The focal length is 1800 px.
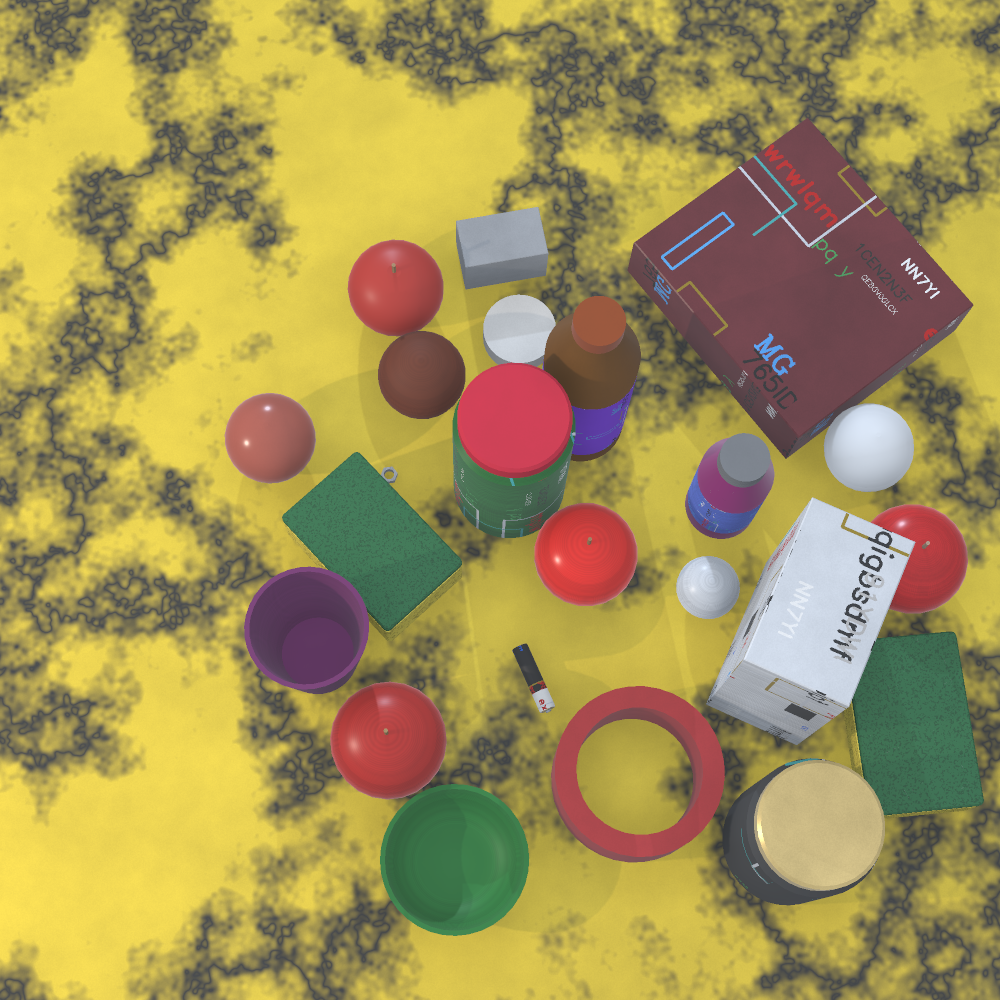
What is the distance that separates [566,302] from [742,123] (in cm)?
18.1

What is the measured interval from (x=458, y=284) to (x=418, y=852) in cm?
37.6

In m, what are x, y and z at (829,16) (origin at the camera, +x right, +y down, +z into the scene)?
(0.232, -0.340, 1.269)

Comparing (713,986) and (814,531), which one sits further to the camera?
(713,986)

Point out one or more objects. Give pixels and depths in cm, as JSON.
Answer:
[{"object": "ball", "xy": [868, 447], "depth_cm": 112.9}, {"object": "block", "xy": [501, 248], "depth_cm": 117.7}]

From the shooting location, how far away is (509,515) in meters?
1.10

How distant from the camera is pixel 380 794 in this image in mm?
1081

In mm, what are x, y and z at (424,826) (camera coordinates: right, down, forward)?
(-46, 201, 1110)

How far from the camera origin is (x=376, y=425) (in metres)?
1.18

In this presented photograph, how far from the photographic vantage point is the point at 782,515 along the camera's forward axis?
1.17 metres

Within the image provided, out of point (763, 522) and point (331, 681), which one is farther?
point (763, 522)

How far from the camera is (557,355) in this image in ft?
3.44

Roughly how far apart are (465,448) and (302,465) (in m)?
0.15

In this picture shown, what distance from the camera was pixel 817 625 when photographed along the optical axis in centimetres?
98.9

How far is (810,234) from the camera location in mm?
1173

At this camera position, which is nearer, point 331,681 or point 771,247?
point 331,681

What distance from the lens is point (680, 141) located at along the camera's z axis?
4.075 feet

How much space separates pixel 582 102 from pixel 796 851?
54.4 cm
